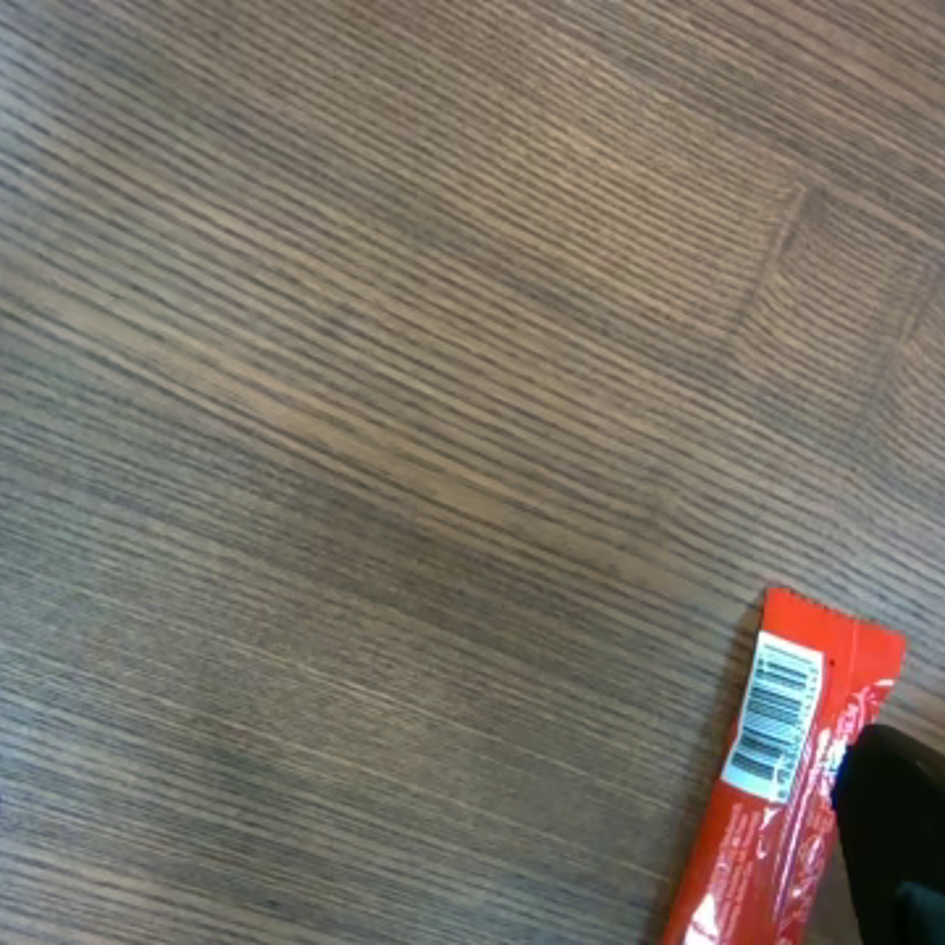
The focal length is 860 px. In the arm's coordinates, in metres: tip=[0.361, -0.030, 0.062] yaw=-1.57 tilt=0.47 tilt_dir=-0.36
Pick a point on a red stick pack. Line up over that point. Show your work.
Red stick pack: at (828, 657)
Spot straight below the gripper: (350, 637)
Gap right in the picture ~ 0.102 m
Gap up in the picture ~ -0.006 m
Picture right, in the arm's axes = (cos(yaw), sin(yaw)) = (cos(-1.57), sin(-1.57)) = (0.001, -1.000)
Picture up, in the arm's axes = (-sin(yaw), cos(yaw)) = (1.000, 0.001)
Move = gap right * picture right + gap up * picture up = 0.102 * (0.001, -1.000) + (-0.006) * (1.000, 0.001) = (-0.006, -0.102) m
New position = tip + move = (0.361, -0.030) + (-0.006, -0.102) = (0.355, -0.132) m
Distance to move = sqrt((-0.006)**2 + (-0.102)**2) = 0.102 m
Lined up before moving (within 0.02 m)? 0.102 >= 0.02, so no
